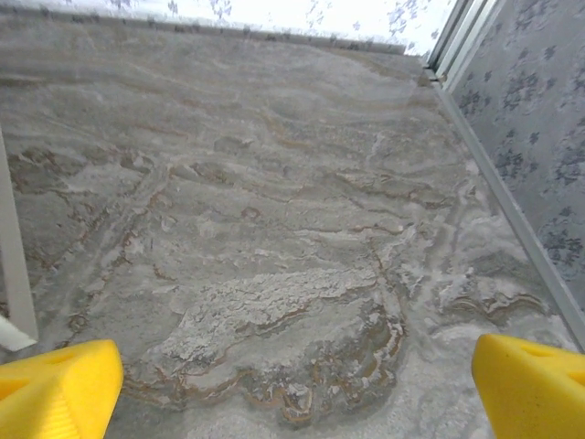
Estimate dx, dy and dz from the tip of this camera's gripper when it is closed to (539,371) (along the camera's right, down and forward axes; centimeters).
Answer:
(4.8, -0.5, -2.3)

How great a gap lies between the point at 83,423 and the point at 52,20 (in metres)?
0.467

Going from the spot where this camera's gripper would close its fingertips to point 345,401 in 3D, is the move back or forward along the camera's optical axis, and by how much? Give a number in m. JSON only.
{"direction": "forward", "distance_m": 0.119}

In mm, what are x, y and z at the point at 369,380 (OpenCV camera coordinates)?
(47, 100, 222)

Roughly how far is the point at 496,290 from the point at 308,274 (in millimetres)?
149

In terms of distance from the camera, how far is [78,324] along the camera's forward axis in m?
0.213

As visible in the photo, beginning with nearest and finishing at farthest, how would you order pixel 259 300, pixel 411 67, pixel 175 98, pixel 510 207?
pixel 259 300 → pixel 175 98 → pixel 510 207 → pixel 411 67

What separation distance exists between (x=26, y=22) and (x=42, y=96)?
132 mm

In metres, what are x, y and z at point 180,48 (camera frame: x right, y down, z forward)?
(-0.128, -0.193, 0.399)

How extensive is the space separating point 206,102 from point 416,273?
0.823ft

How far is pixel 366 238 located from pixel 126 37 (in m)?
0.346

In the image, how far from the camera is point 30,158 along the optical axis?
27.8 cm

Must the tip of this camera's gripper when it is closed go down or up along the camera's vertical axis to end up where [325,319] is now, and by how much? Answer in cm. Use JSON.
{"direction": "down", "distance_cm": 3.2}

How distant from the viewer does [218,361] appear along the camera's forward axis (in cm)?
21.4

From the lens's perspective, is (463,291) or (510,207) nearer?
(463,291)

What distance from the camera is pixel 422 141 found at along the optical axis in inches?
14.61

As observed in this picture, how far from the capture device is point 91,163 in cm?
28.5

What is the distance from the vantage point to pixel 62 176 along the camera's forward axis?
27.3cm

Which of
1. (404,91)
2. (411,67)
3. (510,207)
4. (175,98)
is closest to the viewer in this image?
(175,98)

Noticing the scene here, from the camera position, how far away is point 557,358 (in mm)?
75

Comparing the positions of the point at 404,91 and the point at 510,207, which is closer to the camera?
the point at 510,207

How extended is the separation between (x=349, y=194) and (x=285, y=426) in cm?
18.6

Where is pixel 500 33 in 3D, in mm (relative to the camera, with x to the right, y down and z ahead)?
(252, -228, 431)

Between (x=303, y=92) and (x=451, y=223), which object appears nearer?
(x=451, y=223)

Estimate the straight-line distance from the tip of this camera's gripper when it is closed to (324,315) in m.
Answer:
0.153

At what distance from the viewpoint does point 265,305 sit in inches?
9.43

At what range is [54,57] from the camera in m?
0.356
